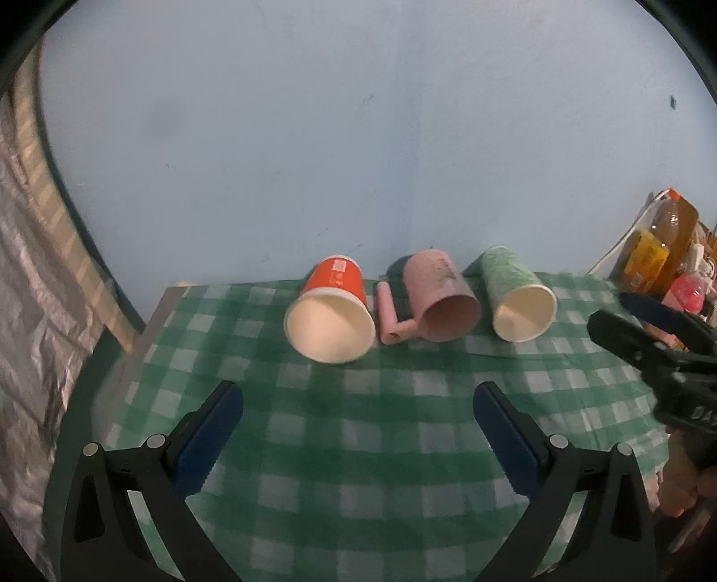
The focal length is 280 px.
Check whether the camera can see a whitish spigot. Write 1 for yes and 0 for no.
0
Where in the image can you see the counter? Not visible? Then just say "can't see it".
[358, 402]
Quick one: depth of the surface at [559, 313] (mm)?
347
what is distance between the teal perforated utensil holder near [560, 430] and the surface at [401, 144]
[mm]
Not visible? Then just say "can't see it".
can't see it
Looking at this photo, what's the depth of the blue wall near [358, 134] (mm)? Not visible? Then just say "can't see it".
263
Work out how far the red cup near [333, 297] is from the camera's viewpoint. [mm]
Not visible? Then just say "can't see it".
247
